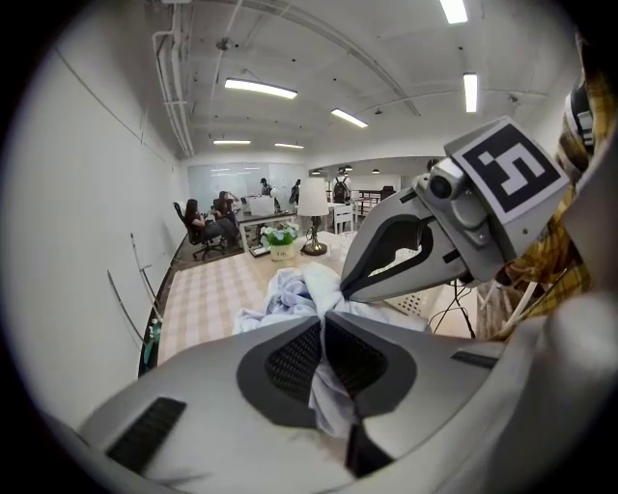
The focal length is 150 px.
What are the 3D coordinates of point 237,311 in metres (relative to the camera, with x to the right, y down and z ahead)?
(-0.243, 0.205, 0.374)

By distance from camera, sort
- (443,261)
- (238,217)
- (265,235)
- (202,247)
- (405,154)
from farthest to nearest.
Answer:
1. (405,154)
2. (202,247)
3. (238,217)
4. (265,235)
5. (443,261)

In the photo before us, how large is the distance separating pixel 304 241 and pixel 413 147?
4.29 m

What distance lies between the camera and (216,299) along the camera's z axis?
0.41m

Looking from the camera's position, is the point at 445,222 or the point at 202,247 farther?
the point at 202,247

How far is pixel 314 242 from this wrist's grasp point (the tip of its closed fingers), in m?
0.65

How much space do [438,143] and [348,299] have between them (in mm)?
4726

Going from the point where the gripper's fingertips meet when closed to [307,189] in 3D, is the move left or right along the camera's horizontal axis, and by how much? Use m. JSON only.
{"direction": "left", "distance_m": 0.061}

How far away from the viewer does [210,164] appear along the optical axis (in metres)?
3.68

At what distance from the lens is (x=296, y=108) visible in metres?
2.96

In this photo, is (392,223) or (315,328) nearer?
(315,328)

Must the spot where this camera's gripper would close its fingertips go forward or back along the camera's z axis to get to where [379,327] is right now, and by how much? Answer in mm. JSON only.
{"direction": "back", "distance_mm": 33}

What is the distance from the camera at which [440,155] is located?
276.9 centimetres

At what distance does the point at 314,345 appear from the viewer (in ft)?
0.30

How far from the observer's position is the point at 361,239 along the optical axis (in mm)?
132

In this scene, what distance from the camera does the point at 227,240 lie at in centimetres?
254.1

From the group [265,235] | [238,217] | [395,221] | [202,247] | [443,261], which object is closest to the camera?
[443,261]

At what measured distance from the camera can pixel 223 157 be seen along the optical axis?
12.638ft

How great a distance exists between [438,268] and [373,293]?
0.06 metres

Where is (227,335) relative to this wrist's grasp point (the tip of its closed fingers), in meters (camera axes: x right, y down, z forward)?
(-0.239, 0.182, 0.183)

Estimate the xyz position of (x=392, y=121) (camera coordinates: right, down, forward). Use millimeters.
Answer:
(2045, -3393, 3115)

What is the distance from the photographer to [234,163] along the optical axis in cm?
409.4

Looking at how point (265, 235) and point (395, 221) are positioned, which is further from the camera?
point (265, 235)

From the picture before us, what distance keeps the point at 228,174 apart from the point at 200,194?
43.83 inches

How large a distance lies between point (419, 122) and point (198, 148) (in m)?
6.44

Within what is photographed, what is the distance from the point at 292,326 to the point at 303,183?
25.30 inches

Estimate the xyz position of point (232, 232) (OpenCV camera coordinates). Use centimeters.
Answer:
(-162.0, -18.5, 247.1)
